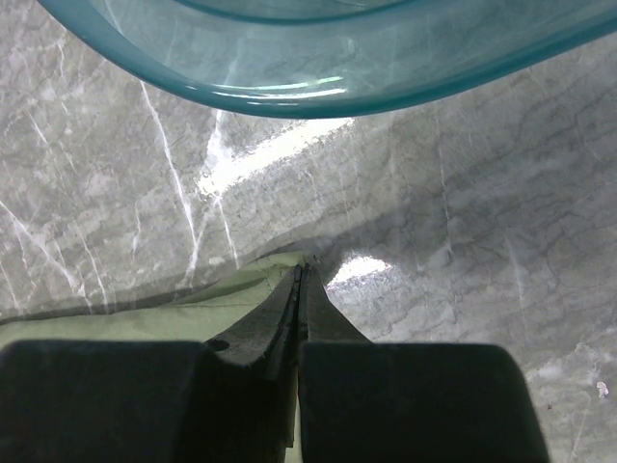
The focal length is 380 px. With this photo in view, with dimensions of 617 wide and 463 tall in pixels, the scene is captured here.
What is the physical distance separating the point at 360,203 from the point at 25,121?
18.2cm

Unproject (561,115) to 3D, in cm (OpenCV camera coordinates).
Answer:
(8.0, -3.7, 12.2)

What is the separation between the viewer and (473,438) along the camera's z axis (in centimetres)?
2.9

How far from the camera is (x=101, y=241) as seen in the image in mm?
211

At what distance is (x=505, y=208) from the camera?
0.138m

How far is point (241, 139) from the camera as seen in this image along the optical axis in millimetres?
162

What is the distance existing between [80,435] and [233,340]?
0.051m

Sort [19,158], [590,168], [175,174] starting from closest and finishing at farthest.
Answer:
[590,168], [175,174], [19,158]

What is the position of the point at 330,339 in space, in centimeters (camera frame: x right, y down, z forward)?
(0.3, 2.3, 8.0)

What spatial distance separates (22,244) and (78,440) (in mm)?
263

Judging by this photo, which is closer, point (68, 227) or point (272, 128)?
point (272, 128)

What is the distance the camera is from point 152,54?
2.67 inches

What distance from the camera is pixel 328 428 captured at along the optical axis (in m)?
0.029

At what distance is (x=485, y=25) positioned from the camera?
1.95 inches

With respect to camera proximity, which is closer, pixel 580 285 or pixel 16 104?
pixel 580 285

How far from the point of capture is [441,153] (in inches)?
5.45

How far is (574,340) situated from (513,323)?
2.2 centimetres

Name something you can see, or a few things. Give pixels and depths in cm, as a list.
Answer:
- green hem [145,313]: 21.7 cm
